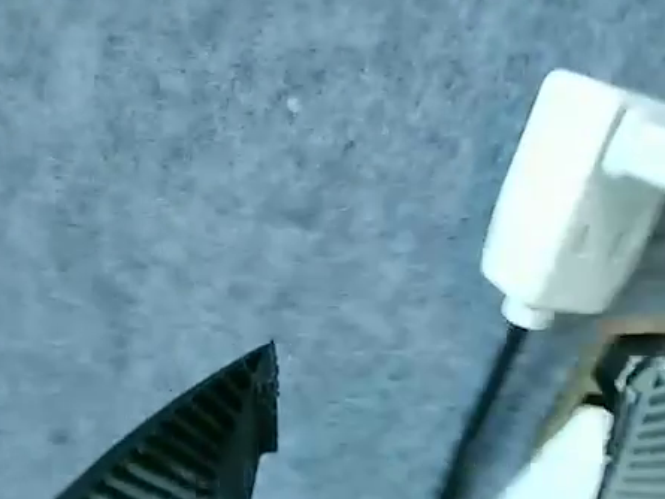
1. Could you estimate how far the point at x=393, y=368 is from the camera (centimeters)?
18.7
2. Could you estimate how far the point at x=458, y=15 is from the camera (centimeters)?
15.6
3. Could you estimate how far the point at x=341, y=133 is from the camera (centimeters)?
16.7
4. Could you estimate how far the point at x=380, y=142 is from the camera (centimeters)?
16.7
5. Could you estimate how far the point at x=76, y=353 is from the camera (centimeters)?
19.0
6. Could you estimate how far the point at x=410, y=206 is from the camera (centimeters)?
17.1
